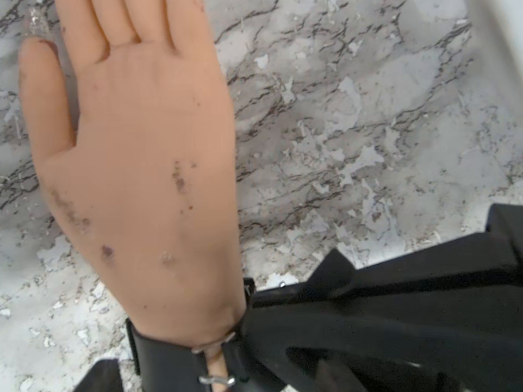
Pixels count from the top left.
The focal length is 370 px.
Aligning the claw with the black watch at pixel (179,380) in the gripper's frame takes 1.2 centimetres left and 3.2 centimetres down.
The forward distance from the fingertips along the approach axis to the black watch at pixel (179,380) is 2.1 centimetres.
